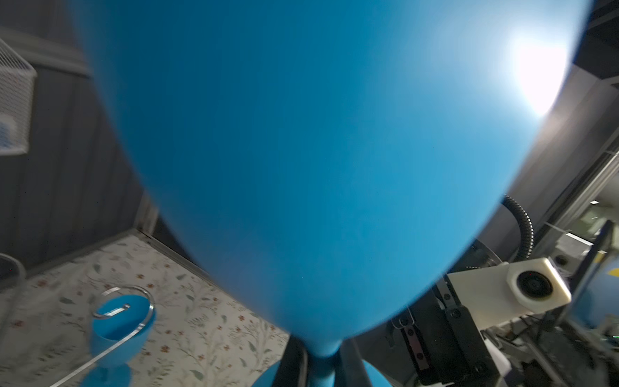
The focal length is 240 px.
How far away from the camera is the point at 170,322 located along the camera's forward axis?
59.7 cm

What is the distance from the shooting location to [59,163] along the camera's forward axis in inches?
20.39

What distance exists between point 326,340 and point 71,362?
25.33 inches

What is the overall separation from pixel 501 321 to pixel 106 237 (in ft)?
3.10

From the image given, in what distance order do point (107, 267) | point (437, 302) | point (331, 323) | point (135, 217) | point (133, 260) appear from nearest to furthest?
point (331, 323) → point (437, 302) → point (107, 267) → point (133, 260) → point (135, 217)

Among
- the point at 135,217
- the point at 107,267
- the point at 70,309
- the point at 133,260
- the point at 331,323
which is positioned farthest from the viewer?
the point at 135,217

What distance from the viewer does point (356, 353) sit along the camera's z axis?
0.07m

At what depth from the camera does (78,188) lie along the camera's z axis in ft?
1.91

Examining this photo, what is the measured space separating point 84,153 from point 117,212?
0.23 meters

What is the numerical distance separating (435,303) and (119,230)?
90.3 centimetres

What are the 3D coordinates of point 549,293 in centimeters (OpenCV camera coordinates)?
(18.8, 7.3, 17.6)

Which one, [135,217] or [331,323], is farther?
[135,217]

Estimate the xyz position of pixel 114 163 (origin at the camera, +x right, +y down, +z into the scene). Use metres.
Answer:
(-0.503, -0.073, 0.633)

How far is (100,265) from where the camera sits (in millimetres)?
639

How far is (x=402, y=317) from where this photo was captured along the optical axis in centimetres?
22.8

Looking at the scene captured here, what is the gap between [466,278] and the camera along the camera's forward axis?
8.68 inches

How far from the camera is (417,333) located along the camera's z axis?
0.23 metres

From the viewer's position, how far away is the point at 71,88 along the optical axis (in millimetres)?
469

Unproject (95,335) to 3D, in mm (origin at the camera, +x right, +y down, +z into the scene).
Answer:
(-320, 199, 368)

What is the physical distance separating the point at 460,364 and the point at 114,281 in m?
0.76

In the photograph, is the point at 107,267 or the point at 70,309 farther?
the point at 107,267

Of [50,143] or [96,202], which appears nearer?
[50,143]

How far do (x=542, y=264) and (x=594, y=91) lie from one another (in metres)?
0.61
